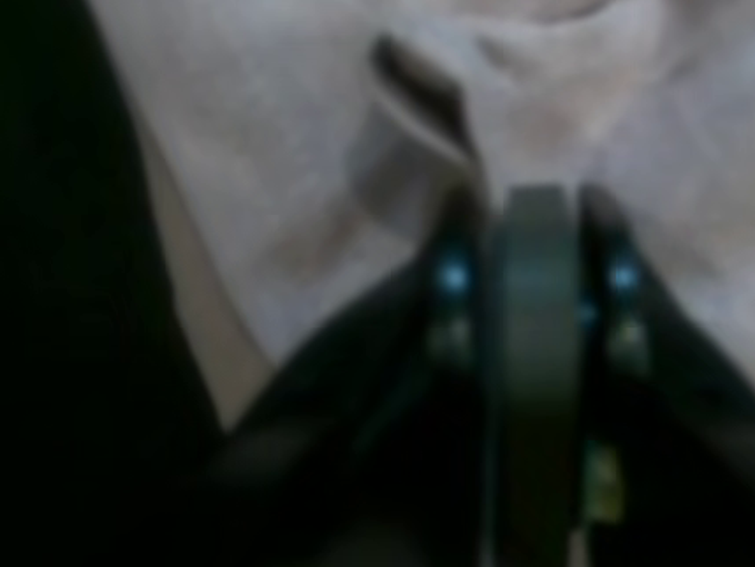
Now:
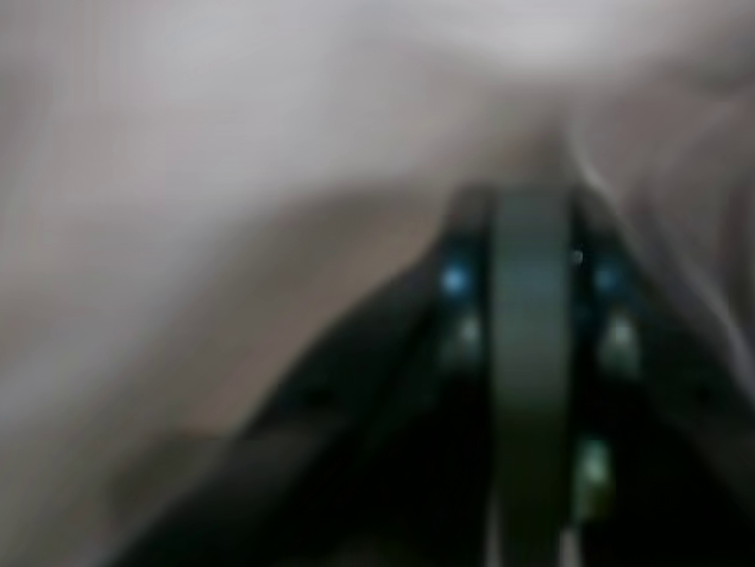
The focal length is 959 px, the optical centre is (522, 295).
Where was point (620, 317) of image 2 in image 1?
on the gripper
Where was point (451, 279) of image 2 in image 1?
on the gripper
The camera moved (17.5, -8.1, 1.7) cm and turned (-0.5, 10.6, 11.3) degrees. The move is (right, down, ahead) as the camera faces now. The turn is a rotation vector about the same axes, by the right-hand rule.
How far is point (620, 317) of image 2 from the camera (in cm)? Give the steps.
Match in image 1: it moves with the camera, so can't triangulate
Depth: about 9.4 cm
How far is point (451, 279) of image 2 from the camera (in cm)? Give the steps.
Match in image 1: it moves with the camera, so can't triangulate
Depth: about 9.7 cm
